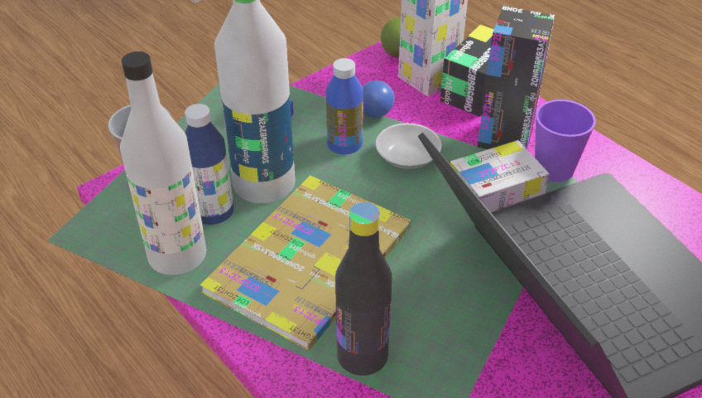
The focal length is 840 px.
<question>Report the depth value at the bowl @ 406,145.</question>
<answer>Maybe 124.2 cm.</answer>
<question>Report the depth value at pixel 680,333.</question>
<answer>Maybe 98.1 cm.</answer>
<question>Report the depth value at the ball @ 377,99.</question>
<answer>Maybe 125.5 cm.</answer>
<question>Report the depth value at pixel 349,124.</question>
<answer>Maybe 119.6 cm.</answer>
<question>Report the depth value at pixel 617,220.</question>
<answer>Maybe 111.8 cm.</answer>
